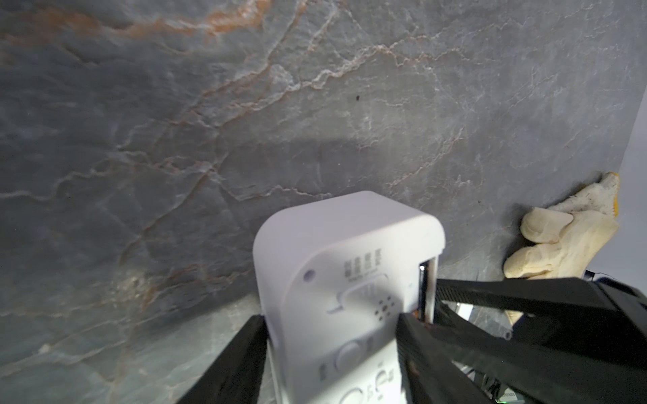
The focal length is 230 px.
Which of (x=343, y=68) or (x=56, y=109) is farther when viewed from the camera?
(x=343, y=68)

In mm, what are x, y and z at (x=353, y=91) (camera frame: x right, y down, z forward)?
(14, -50, 114)

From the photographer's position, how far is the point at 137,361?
0.094m

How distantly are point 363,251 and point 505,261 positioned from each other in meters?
0.249

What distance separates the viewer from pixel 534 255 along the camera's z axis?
23.3cm

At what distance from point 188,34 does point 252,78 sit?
0.077 feet

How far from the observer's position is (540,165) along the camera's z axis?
233 millimetres

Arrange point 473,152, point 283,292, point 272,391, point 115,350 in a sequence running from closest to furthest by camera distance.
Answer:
point 283,292, point 115,350, point 272,391, point 473,152

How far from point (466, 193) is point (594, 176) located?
1.029 ft

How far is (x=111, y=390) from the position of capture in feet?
0.300

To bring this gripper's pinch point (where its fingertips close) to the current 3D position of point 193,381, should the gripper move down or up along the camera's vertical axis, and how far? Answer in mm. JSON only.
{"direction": "down", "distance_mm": 30}

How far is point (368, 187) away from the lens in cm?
13.2

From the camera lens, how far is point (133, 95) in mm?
76

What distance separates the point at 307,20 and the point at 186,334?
0.138 meters

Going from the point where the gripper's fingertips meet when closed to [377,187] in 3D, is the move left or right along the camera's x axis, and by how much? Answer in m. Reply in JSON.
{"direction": "right", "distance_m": 0.031}

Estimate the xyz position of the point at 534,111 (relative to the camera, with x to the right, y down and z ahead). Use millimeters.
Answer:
(187, -74, 203)

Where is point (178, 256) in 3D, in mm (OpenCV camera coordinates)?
(-60, 22, 92)

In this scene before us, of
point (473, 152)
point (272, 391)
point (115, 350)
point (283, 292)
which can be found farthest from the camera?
point (473, 152)

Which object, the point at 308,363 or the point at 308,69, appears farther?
the point at 308,69

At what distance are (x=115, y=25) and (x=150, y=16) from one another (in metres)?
0.010

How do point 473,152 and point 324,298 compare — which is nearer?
point 324,298

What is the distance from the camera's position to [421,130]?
14.1cm

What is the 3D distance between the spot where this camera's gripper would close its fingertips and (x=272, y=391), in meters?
0.071

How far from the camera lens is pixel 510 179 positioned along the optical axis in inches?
8.18

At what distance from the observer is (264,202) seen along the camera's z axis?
104mm

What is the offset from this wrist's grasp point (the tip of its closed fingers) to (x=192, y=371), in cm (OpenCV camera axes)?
(-6.2, 2.5, 1.1)

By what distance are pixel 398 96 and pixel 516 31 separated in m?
0.121
